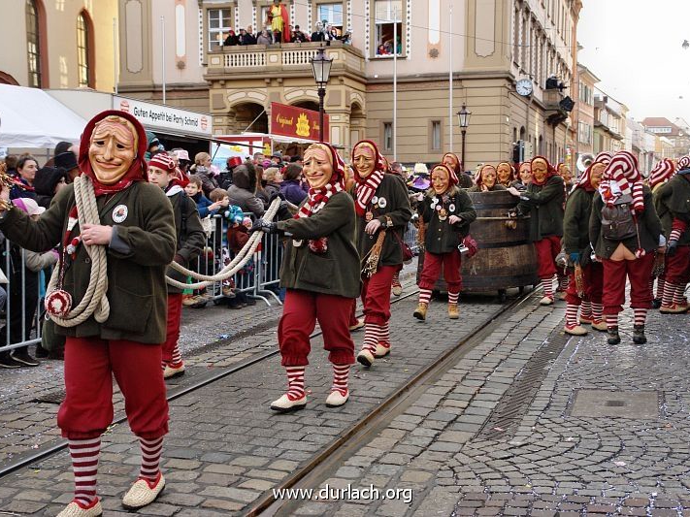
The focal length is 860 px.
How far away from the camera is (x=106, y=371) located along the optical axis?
434cm

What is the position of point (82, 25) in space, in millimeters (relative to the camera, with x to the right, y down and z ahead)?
(-9301, -8237, 30318)

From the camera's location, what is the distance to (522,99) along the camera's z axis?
42.1 meters

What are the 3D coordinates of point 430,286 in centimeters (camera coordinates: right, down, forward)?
(104, 34, 1039)

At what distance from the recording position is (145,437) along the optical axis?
4.38 meters

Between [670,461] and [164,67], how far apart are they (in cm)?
3744

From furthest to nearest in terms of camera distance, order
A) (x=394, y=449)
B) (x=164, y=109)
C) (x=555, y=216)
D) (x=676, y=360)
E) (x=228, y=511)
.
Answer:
(x=164, y=109) → (x=555, y=216) → (x=676, y=360) → (x=394, y=449) → (x=228, y=511)

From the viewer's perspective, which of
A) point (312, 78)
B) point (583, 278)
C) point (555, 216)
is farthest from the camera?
point (312, 78)

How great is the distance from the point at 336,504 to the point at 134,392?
1.21 metres

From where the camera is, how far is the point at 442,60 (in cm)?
3722

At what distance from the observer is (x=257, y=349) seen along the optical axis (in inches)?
342

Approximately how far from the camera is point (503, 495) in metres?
4.60

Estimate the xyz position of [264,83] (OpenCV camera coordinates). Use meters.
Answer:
(-3.42, -7.41, 36.35)

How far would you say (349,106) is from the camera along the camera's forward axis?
36250mm

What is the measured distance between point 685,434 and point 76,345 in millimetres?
3892

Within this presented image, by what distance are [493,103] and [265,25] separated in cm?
1050

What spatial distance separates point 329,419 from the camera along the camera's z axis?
239 inches

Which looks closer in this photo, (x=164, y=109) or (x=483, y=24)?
(x=164, y=109)

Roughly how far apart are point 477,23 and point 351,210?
32194 millimetres

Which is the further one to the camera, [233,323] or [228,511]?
[233,323]

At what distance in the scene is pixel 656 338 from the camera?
9.32m

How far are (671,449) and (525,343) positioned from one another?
381 centimetres

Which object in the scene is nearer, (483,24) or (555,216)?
(555,216)
